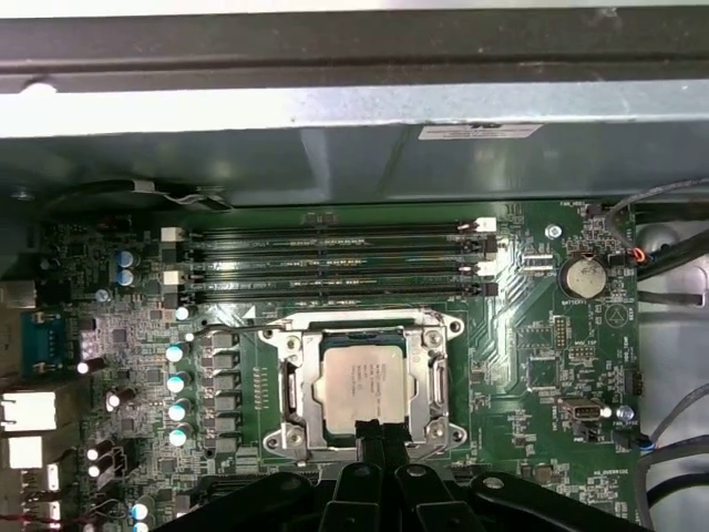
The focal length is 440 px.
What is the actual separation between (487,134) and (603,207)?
0.14 meters

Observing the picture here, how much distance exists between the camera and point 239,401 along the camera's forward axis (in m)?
0.22

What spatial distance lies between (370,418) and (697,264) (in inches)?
7.93

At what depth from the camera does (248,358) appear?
220 mm

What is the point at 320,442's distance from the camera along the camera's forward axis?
214 millimetres

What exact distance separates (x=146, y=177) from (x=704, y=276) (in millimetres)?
289

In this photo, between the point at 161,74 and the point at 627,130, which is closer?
the point at 161,74

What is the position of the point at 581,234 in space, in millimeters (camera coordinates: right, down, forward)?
(116, -19, 224)

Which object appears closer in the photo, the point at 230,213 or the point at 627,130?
the point at 627,130

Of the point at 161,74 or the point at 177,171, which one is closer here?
the point at 161,74

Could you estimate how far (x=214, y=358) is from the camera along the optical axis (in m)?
0.21

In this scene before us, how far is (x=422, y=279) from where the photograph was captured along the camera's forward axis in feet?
0.72

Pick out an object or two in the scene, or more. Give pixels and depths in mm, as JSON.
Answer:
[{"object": "cpu cover", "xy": [427, 371], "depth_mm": 215}]

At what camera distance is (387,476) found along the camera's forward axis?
4.60 inches

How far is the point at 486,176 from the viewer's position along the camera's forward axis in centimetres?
16.9

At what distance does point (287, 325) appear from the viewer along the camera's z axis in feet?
0.72

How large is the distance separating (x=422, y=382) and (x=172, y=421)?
12.7 cm

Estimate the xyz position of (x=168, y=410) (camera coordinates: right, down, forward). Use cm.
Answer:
(-9.0, 6.8, 21.2)
